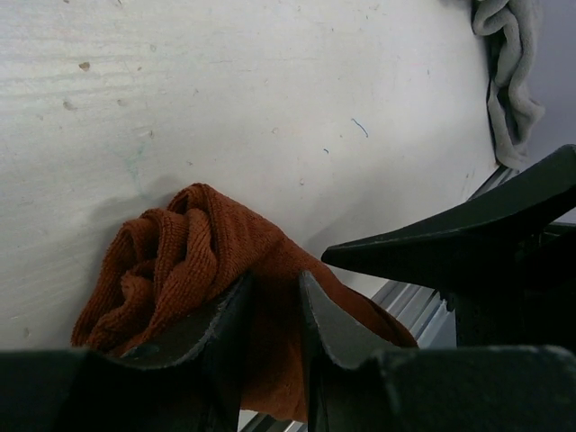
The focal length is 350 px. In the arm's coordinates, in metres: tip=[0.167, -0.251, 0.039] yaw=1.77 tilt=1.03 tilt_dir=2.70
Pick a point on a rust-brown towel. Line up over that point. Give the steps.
Rust-brown towel: pixel (180, 252)
Going straight down, the gripper lands at: (274, 276)
Offset right in the image ≈ -0.042 m
Offset up in the image ≈ 0.016 m
Image right, in the arm's axes = (cos(yaw), sin(yaw)) = (cos(1.77), sin(1.77)) = (-0.198, 0.980)
Image up, in the arm's axes = (-sin(yaw), cos(yaw)) = (-0.980, -0.198)
Move = offset right × image right + offset up × image up = -0.042 × (-0.198, 0.980) + 0.016 × (-0.980, -0.198) = (-0.007, -0.044) m
New position = tip + move = (0.167, -0.251) + (-0.007, -0.044) = (0.160, -0.295) m
Distance to move = √((-0.007)² + (-0.044)²) = 0.045 m
Lined up to begin with (within 0.02 m)? 0.045 ≥ 0.02, so no
